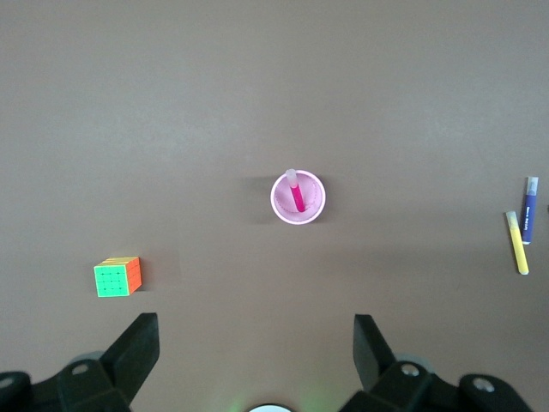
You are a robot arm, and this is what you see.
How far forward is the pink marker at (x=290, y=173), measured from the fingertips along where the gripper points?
approx. 15.3in

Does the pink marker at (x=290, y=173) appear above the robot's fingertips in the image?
yes

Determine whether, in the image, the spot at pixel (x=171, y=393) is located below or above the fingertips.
below

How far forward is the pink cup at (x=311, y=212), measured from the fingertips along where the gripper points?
approx. 16.8in

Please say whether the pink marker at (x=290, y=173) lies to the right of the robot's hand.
yes

